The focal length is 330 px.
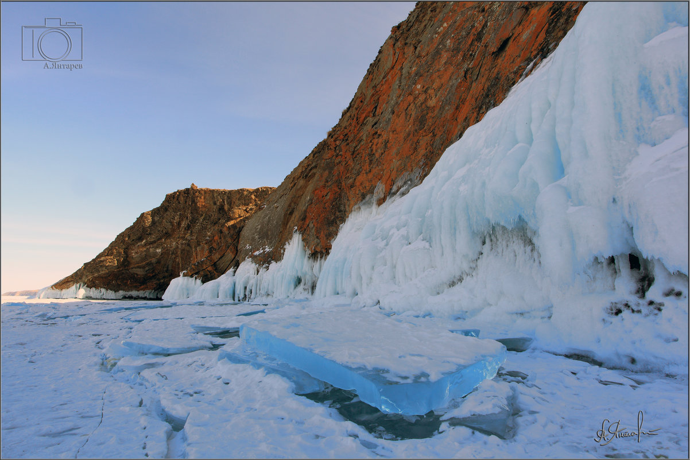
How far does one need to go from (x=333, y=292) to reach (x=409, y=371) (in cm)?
738

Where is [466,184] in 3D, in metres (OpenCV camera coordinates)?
(2.00, -0.76, 5.37)

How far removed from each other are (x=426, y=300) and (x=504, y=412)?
146 inches

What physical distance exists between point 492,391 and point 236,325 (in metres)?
4.90

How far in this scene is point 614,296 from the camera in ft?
9.78

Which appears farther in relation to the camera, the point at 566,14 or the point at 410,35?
the point at 410,35

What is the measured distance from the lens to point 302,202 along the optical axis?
47.9 ft

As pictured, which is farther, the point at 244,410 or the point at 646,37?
the point at 646,37

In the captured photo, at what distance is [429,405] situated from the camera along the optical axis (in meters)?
2.04

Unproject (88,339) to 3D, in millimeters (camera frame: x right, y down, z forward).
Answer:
(-4070, 1728, 5168)

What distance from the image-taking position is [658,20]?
3.01 m

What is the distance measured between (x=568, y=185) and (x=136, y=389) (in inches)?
177

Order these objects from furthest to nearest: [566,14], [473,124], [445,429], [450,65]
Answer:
1. [450,65]
2. [473,124]
3. [566,14]
4. [445,429]

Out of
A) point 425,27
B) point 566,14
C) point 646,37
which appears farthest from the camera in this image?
point 425,27

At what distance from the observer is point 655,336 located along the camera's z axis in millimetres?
2545

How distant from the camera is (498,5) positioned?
24.0 feet

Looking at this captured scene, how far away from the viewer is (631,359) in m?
2.57

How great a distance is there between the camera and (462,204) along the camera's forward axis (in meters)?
5.26

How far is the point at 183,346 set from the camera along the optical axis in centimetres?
402

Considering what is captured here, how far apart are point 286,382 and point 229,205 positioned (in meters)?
26.0

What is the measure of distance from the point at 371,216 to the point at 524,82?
220 inches

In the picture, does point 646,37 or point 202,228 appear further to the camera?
point 202,228

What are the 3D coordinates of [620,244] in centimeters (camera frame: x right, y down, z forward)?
(249, 13, 294)
